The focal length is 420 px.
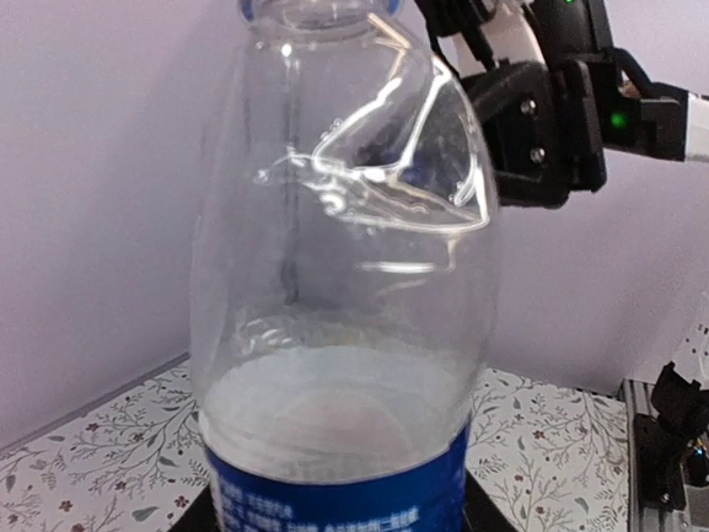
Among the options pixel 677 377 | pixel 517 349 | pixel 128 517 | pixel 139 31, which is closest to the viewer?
pixel 128 517

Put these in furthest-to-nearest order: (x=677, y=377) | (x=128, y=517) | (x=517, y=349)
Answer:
(x=517, y=349) > (x=677, y=377) > (x=128, y=517)

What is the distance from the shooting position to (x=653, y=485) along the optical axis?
0.40 m

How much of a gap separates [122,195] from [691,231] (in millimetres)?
893

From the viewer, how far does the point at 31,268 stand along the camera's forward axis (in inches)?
17.02

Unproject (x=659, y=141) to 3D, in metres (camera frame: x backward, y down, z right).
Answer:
(-0.230, -0.084, 0.213)

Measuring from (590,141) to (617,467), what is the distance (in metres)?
0.51

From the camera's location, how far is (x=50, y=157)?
42.8cm

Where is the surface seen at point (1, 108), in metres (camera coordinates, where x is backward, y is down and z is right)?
(-0.350, -0.184, -0.418)

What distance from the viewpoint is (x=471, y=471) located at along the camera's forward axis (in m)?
0.47

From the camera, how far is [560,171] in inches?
6.70

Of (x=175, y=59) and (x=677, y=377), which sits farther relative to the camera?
(x=175, y=59)

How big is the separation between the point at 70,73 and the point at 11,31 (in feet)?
0.34

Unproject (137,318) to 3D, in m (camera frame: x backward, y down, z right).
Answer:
(-0.606, 0.087, -0.347)

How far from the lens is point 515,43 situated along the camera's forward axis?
6.88 inches

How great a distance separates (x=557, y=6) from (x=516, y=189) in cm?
14.4

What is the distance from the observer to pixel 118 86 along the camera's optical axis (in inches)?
19.24

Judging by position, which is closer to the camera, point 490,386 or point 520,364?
point 490,386

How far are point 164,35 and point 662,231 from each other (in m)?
0.85

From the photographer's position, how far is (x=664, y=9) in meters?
0.45

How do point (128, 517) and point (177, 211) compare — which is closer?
point (128, 517)

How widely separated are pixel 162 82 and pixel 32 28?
0.751 ft

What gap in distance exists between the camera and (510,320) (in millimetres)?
731
